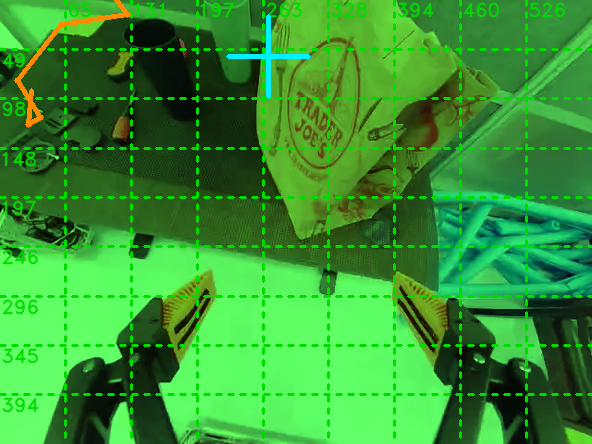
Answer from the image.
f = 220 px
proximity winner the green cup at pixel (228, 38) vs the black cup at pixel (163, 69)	The black cup
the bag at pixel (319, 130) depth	36.4 centimetres
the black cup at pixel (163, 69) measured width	8.1 centimetres
